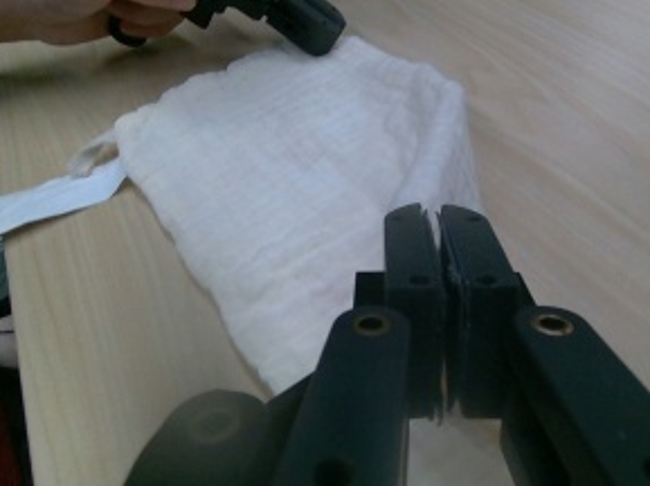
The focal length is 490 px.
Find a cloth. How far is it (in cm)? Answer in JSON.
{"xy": [284, 172], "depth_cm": 23.5}
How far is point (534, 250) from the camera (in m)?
0.19
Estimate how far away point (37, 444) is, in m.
0.17
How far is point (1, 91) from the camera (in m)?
0.33
